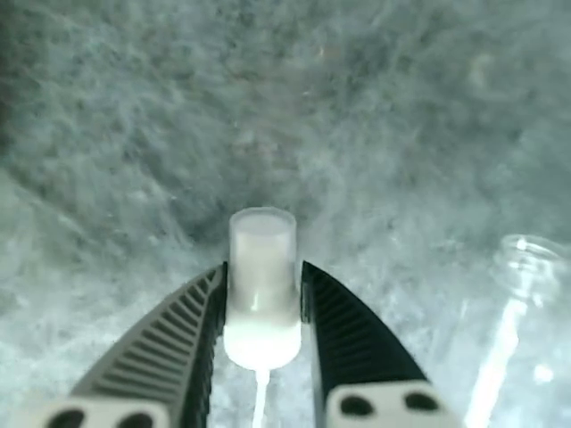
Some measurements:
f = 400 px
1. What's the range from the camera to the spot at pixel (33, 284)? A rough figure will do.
13 centimetres.
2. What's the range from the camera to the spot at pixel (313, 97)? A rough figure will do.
12 centimetres.
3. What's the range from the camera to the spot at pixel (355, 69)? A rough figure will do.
12 centimetres.
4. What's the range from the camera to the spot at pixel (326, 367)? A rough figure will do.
9 centimetres.
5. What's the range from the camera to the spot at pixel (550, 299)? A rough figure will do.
17 centimetres.
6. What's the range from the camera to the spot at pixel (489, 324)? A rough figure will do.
17 centimetres.
